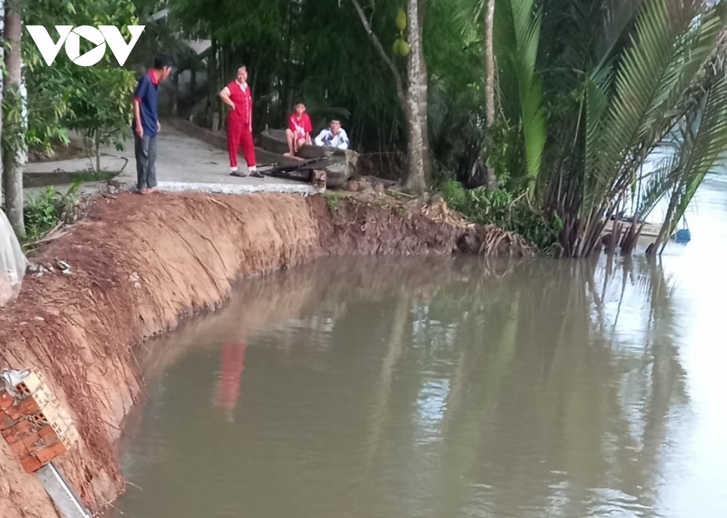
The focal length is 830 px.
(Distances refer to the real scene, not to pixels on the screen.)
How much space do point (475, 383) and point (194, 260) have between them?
2.87m

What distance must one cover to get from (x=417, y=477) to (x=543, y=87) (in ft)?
25.8

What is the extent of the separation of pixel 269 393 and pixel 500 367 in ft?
6.69

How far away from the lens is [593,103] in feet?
34.2

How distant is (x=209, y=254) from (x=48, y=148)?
2158 mm

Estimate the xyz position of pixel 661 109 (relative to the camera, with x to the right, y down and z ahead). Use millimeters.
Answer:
(3731, -1875, 10344)

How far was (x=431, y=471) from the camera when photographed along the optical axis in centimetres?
481

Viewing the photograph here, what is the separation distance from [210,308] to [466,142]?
269 inches

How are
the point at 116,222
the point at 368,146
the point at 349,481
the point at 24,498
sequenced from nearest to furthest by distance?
the point at 24,498 < the point at 349,481 < the point at 116,222 < the point at 368,146

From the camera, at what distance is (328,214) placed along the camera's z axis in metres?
10.4

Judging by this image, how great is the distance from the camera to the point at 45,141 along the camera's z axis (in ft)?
20.1

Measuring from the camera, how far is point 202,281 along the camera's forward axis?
7.55 m

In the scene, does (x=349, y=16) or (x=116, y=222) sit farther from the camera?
(x=349, y=16)

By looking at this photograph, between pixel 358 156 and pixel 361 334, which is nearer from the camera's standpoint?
pixel 361 334

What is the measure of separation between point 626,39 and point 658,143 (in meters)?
1.43

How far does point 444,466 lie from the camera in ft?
16.0

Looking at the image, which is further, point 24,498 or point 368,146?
point 368,146

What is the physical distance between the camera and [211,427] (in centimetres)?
517

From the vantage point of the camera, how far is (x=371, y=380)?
20.4 feet

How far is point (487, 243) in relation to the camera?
11055 mm

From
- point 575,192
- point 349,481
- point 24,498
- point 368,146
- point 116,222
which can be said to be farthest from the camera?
point 368,146

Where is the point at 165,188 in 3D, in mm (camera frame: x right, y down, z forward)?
(-1996, -713, 8305)

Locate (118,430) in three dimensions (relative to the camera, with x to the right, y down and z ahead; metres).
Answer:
(-1.45, 1.01, 4.87)
